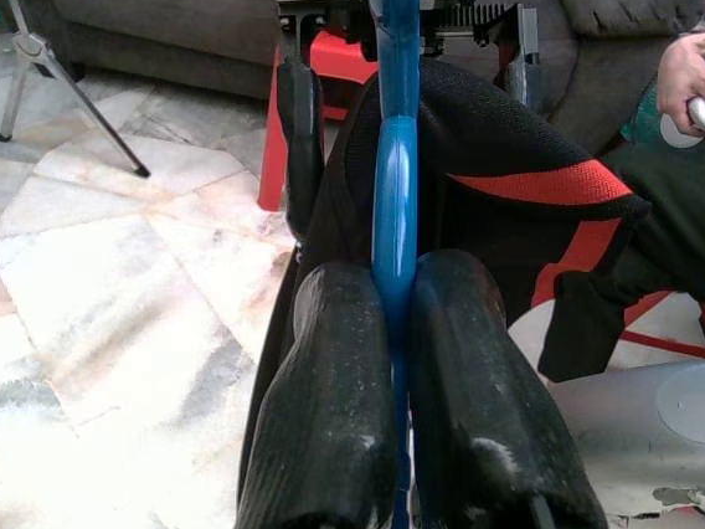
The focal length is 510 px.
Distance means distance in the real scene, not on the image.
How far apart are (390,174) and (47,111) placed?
1.62 metres

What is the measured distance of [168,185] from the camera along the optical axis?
49.92 inches

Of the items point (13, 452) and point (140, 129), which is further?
point (140, 129)

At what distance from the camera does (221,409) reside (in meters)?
0.92

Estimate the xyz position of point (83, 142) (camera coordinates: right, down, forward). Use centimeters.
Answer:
(-72.5, -33.0, 132.8)

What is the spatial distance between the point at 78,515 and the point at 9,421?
212 mm

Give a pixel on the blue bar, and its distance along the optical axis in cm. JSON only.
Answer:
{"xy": [395, 201], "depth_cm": 9.6}

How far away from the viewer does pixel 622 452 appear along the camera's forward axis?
0.996 ft

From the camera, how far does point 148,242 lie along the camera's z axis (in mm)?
1141

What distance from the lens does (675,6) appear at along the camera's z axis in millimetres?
1126

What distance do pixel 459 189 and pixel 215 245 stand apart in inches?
42.87

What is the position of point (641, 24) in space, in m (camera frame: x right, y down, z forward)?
(0.680, -0.566, 1.144)

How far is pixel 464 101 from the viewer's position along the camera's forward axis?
0.12 m

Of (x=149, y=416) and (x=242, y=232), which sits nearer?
(x=149, y=416)

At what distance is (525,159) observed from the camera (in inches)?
5.07

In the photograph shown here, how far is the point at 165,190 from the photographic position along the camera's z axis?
125.7 cm

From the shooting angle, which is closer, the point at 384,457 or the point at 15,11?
the point at 384,457

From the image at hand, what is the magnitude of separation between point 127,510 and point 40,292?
48.9cm
